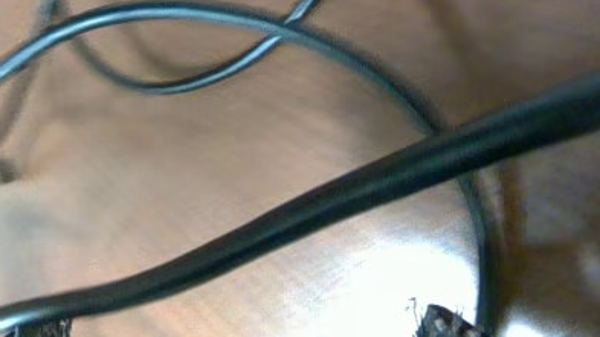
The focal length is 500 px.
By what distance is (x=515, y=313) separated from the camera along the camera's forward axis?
0.356 feet

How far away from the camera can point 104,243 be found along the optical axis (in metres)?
0.22

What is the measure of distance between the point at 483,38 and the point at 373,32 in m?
0.03

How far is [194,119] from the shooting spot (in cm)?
16.9

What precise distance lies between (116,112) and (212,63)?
0.216ft

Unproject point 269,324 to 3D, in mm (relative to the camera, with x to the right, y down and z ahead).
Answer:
(-10, 49, 156)

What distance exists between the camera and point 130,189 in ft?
0.66

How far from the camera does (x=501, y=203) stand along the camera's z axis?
10.8 centimetres

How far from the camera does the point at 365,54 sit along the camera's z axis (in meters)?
0.12

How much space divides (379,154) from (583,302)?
51 mm

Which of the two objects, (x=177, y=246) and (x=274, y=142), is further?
(x=177, y=246)

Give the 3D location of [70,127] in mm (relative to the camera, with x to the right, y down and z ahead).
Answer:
(-113, -20, 232)

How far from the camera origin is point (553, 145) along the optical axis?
0.10 m

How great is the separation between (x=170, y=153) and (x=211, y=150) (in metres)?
0.02

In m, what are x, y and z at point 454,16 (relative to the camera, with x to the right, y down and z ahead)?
(0.032, -0.032, 0.110)

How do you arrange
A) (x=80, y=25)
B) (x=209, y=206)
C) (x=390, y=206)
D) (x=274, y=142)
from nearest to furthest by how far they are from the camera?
(x=390, y=206), (x=274, y=142), (x=209, y=206), (x=80, y=25)

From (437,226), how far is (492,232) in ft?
0.04

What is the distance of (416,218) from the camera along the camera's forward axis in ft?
0.39

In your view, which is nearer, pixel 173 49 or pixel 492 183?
pixel 492 183

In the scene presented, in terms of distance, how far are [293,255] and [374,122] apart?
0.05m

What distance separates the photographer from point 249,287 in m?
0.16

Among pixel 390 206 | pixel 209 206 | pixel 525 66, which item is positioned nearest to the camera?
pixel 525 66

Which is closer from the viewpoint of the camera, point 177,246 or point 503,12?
point 503,12
